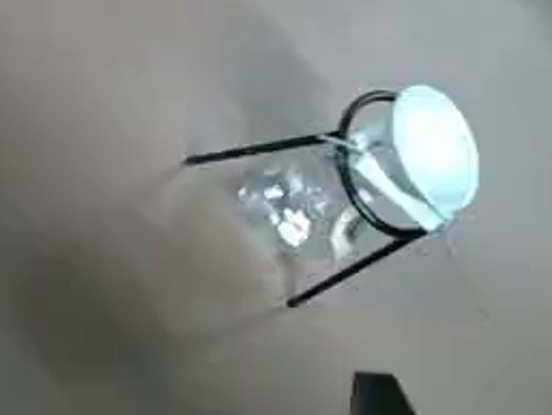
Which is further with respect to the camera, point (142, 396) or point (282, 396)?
point (282, 396)

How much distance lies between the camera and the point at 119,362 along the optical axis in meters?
0.481

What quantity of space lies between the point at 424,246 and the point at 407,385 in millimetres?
102

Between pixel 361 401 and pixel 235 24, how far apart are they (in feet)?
1.538

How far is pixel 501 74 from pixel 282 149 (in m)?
0.256

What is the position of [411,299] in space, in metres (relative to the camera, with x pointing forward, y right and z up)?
(0.623, 0.094, -0.064)

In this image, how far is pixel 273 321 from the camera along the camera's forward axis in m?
0.550

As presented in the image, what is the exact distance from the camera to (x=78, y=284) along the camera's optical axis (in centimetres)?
47.4

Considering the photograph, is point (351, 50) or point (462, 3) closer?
point (351, 50)

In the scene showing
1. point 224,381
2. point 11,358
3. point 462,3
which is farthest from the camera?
point 462,3

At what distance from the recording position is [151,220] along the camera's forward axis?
0.511 meters

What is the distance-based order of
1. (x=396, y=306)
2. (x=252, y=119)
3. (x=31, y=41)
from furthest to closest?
(x=396, y=306) → (x=252, y=119) → (x=31, y=41)

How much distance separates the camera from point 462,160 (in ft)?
1.478

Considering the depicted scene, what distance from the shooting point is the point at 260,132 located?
0.573 meters

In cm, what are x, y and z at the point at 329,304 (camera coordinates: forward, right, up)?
(57.9, 3.4, -6.3)

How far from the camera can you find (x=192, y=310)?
20.29 inches

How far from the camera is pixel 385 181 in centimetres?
42.9

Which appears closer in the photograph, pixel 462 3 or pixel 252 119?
pixel 252 119

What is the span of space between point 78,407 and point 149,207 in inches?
4.89

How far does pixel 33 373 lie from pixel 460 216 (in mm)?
361

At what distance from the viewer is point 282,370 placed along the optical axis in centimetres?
54.6

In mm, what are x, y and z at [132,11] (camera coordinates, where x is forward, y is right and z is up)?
(530, -94, 128)

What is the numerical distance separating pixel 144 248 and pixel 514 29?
0.429 metres
